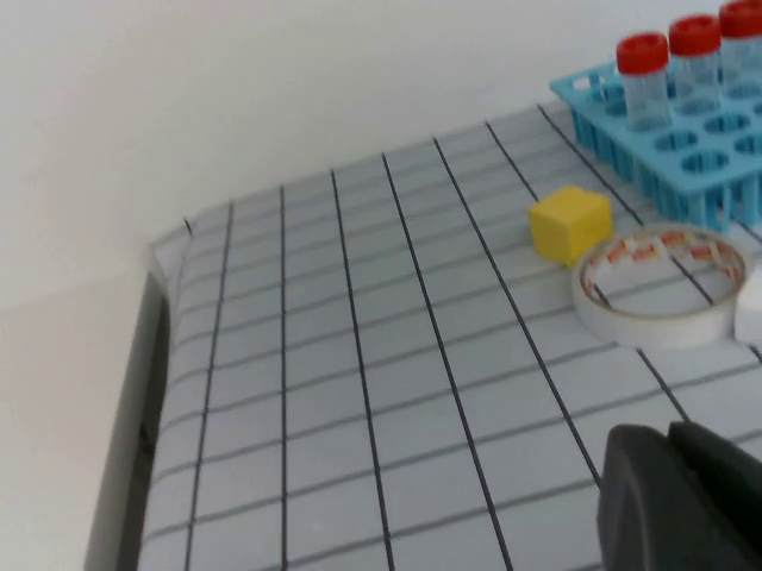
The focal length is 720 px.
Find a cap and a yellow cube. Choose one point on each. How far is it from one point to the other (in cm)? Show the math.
Cap: pixel (641, 52), depth ~ 44.5 cm
Yellow cube: pixel (569, 220), depth ~ 44.3 cm
Offset in the image plane ~ 11.1 cm
Depth offset = 44.5 - 44.3 = 0.2 cm
Distance = sqrt(offset in the image plane**2 + depth offset**2) = sqrt(11.1**2 + 0.2**2) = 11.1 cm
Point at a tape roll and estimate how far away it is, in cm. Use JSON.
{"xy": [625, 252], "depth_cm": 45.0}
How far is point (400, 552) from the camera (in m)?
0.326
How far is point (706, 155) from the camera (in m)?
0.441
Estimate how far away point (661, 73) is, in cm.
45.3
